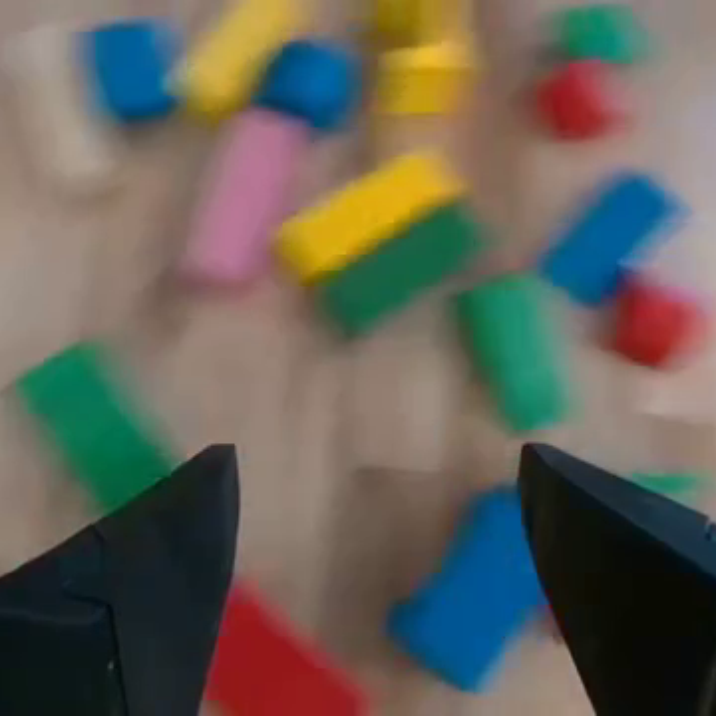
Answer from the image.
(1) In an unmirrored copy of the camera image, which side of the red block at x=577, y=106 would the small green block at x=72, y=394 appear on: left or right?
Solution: left
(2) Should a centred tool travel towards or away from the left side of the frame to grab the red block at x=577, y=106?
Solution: away from
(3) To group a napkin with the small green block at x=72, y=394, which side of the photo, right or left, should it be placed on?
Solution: left
